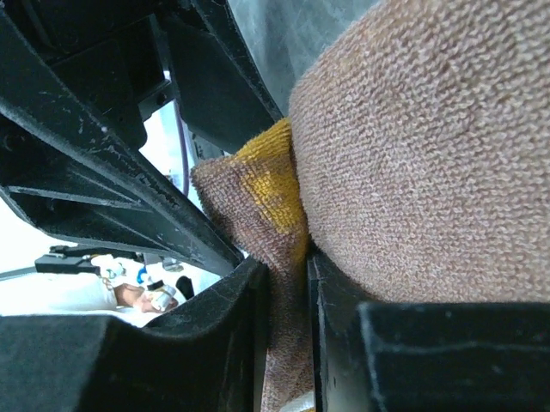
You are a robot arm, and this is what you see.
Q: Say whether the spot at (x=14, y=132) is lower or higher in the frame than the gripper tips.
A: higher
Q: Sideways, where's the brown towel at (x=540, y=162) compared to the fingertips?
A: right: 1.6 inches
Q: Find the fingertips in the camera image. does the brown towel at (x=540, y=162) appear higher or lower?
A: higher
